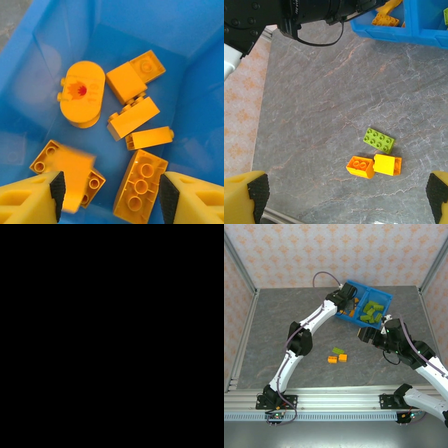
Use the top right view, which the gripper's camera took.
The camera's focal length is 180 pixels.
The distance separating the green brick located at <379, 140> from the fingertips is 0.28 metres.
